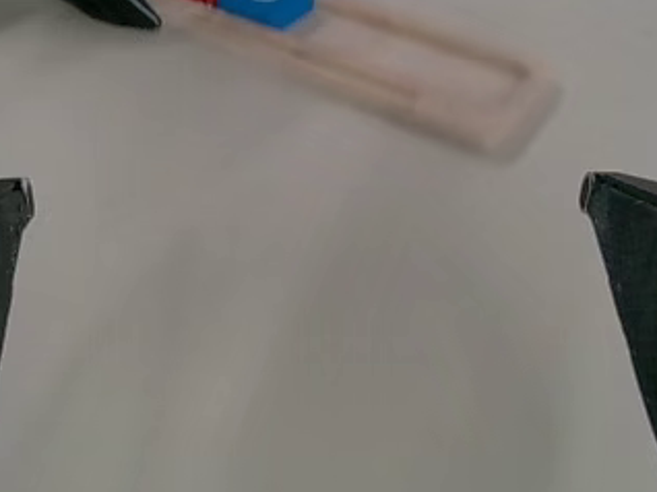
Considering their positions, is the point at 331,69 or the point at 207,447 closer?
the point at 207,447

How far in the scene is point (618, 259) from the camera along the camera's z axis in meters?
0.101

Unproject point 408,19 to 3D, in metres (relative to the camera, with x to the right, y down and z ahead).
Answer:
(0.034, -0.098, 0.347)

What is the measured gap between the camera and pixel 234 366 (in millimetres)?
214

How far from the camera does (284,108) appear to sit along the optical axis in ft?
0.984

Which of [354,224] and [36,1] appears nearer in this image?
[354,224]

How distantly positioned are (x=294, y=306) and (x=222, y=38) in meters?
0.153

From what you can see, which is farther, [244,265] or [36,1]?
[36,1]

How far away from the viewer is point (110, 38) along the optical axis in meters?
0.334

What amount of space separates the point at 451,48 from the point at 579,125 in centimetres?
6.6

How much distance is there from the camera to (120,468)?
0.194 metres

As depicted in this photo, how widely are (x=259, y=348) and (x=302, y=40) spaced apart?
16.2 cm

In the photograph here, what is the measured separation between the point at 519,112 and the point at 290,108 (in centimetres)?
8.4

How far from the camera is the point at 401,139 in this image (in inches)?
11.28

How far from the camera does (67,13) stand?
0.348 m

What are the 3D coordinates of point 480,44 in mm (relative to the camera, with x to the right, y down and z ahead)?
(61, -82, 329)

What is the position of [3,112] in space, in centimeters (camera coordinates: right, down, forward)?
(-12.2, -5.0, 29.4)

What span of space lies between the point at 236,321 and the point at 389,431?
0.170 ft

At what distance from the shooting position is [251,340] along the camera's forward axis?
0.220 meters

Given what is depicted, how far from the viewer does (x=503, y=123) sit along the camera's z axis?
296 millimetres

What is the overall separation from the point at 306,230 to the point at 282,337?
0.138ft
